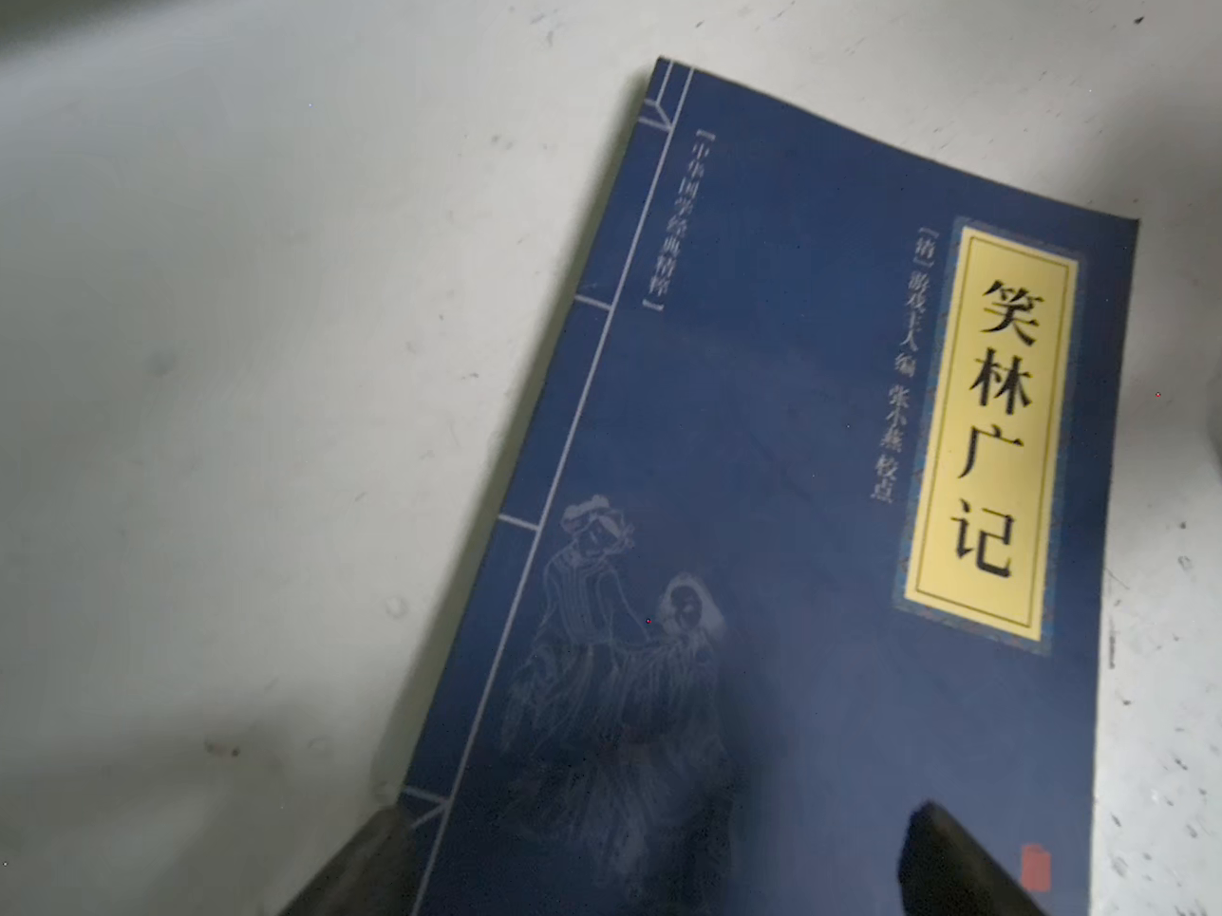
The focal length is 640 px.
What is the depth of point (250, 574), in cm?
12.7
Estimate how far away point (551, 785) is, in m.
0.119
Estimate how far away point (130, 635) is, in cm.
12.1
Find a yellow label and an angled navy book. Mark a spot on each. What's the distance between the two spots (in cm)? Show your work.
Yellow label: pixel (978, 565), depth ≈ 13.9 cm
Angled navy book: pixel (776, 636), depth ≈ 13.0 cm
Difference across the image ≈ 4.7 cm
Depth difference = 13.9 - 13.0 = 0.9 cm
Straight-line distance = √(difference across the image² + depth difference²) = √(4.7² + 0.9²) = 4.8 cm
